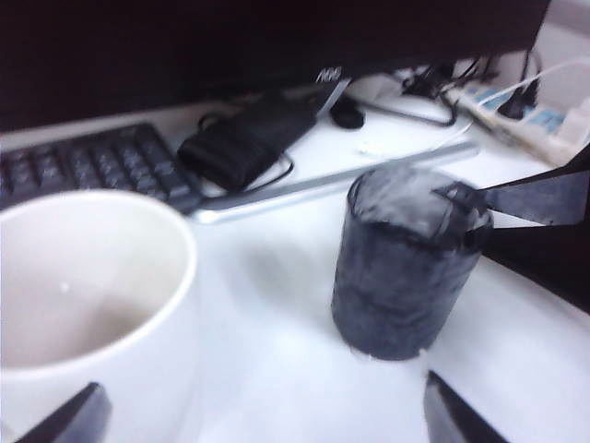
**Question:** How far off is the black cup at x=406, y=268 from whoever took this picture?
[a] 0.101 m [b] 0.192 m [c] 0.365 m
**Answer:** b

**Question:** Which is farther from the spot the photo was taken from, the black pouch at x=244, y=138 or the white cup at x=93, y=295?
[a] the white cup [b] the black pouch
**Answer:** b

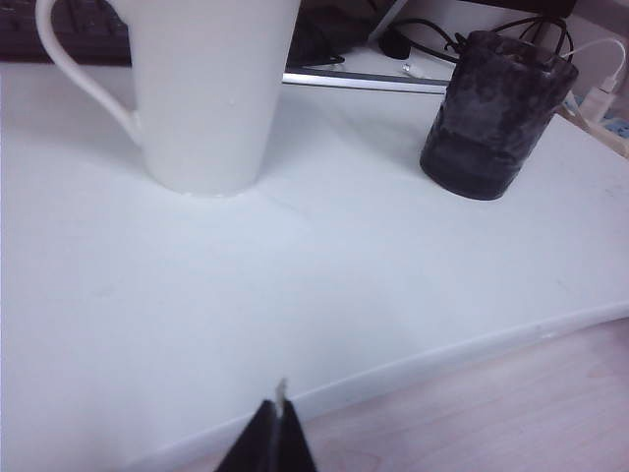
**Question:** How far off is the white cup at x=211, y=88 from whoever took this picture?
[a] 0.144 m [b] 0.216 m
**Answer:** b

**Question:** Which is farther from the spot the photo was taken from, the spot at x=189, y=206 or the black cup at x=496, y=112?
[a] the black cup at x=496, y=112 [b] the spot at x=189, y=206
**Answer:** a

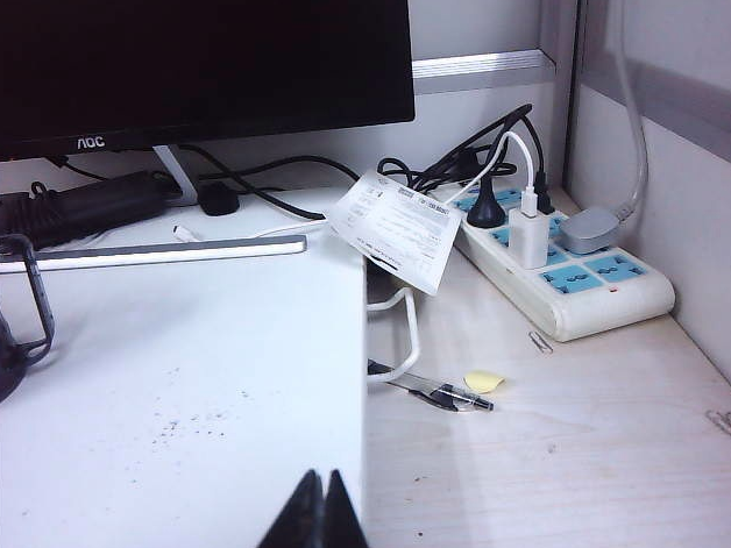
**Question:** How far off is the black cup at x=23, y=303 from whoever took this picture?
[a] 0.415 m [b] 0.217 m
**Answer:** a

**Question:** Which is farther from the spot the photo was taken from, the spot at x=551, y=470 or the spot at x=283, y=272?
[a] the spot at x=283, y=272 [b] the spot at x=551, y=470
**Answer:** a

